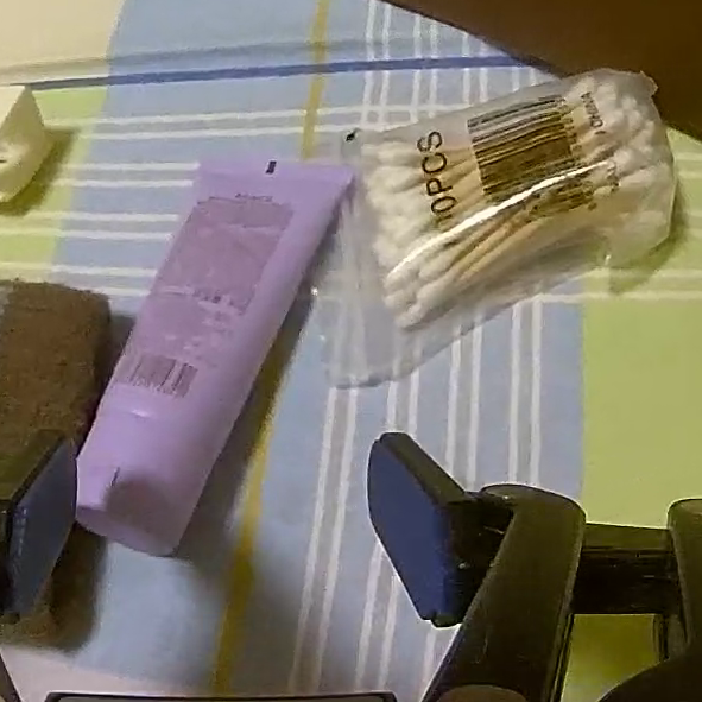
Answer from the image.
[request] Would a 2 cm slot accommodate the purple tube seen at [245, 245] widthwise?
A: No B: Yes
[reply] A
